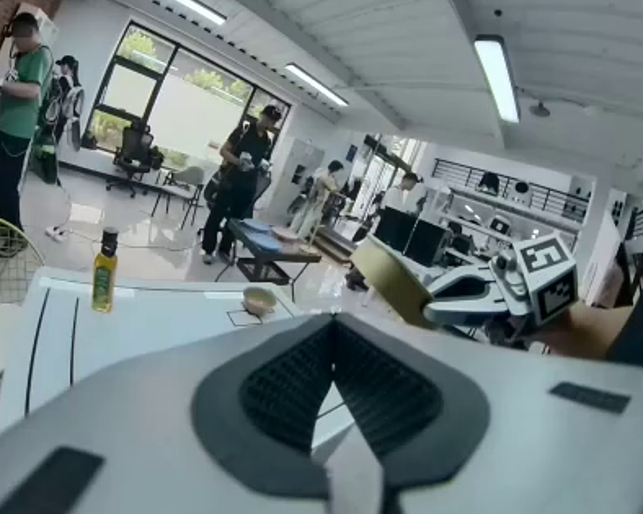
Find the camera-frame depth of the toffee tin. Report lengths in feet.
no toffee tin visible
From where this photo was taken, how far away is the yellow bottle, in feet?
1.5 feet
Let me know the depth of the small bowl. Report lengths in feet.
2.7 feet
